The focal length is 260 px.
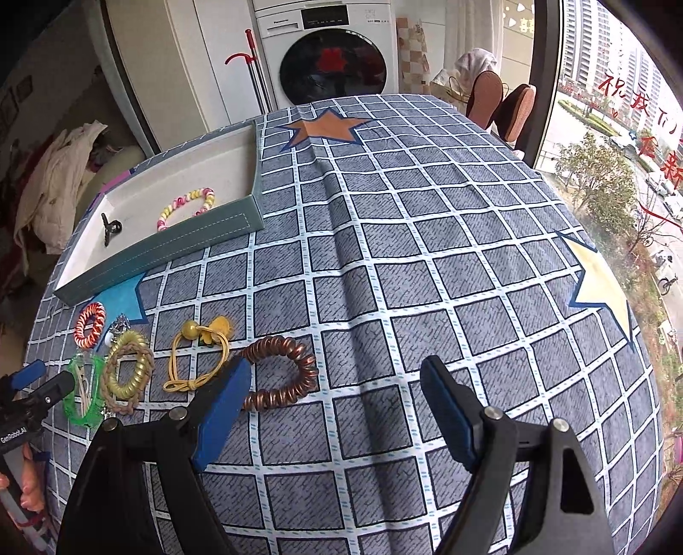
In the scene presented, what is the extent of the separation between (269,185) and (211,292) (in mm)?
131

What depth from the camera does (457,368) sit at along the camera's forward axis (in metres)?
0.13

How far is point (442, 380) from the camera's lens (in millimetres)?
88

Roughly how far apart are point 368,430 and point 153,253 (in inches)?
8.70

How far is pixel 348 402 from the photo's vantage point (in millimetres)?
131

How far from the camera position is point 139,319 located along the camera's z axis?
0.587 ft

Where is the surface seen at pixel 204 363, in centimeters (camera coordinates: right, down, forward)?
(-8.4, 4.6, 15.2)

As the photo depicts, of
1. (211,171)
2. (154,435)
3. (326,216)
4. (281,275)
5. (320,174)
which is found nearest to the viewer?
(154,435)

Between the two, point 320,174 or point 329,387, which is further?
point 320,174

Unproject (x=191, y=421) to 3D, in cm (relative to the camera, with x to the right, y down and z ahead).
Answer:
(-4.5, 4.0, 6.6)

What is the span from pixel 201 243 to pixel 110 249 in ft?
0.57

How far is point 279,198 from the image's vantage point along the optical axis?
23.5 cm

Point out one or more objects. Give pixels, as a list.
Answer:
- window (619, 128)

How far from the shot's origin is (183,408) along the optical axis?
0.229 ft

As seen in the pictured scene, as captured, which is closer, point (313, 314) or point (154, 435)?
point (154, 435)

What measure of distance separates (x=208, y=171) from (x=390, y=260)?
10.75 inches

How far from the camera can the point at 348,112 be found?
0.35 metres

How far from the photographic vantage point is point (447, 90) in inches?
26.87
